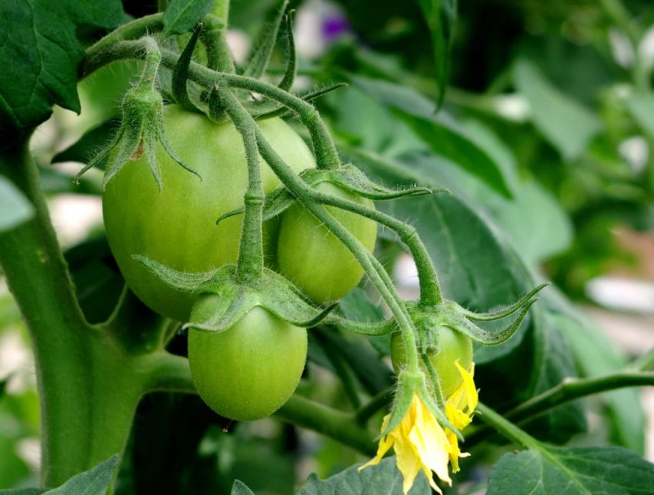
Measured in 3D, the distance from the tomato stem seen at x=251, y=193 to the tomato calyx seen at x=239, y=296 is 22 mm.
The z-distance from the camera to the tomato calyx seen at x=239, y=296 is 269 mm.
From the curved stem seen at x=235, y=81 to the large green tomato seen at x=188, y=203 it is 30 mm.
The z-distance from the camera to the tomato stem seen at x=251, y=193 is 268 mm.
